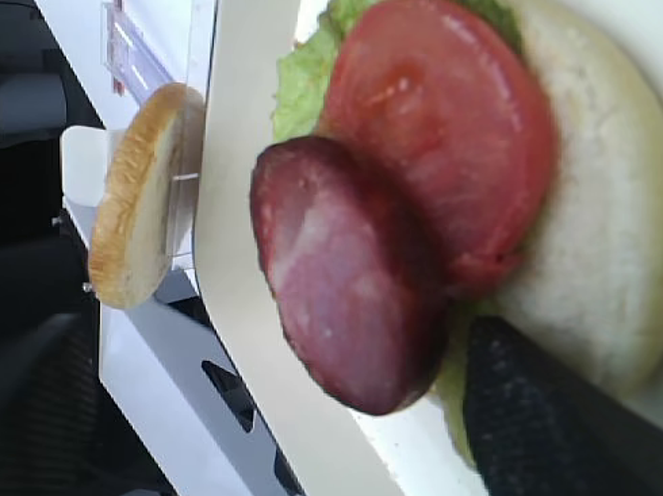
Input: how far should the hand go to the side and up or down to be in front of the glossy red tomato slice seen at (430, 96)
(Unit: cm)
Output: 2.7cm to the right, then 4.6cm up
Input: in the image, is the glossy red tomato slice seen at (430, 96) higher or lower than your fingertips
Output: Higher
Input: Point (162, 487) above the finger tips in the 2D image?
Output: No
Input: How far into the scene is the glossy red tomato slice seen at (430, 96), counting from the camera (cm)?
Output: Roughly 11.9cm
